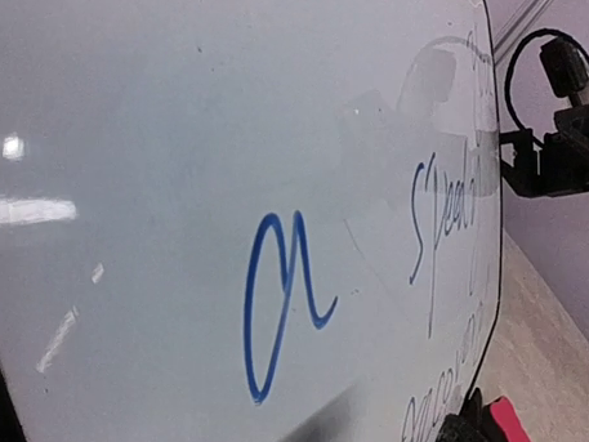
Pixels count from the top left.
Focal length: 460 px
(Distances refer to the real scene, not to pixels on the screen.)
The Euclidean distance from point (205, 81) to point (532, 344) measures 54.0 cm.
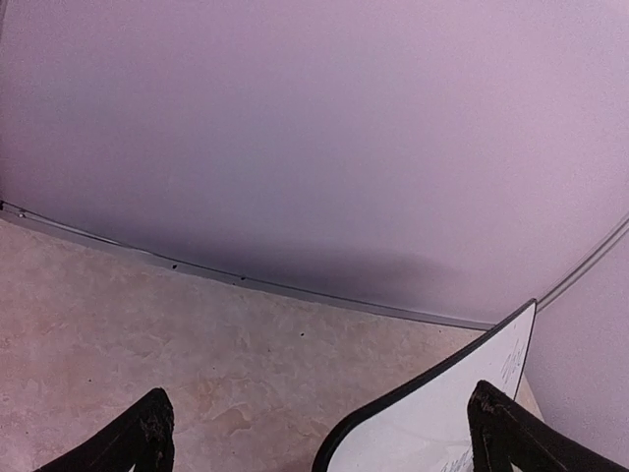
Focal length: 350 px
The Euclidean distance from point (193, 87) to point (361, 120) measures 18.3 cm.
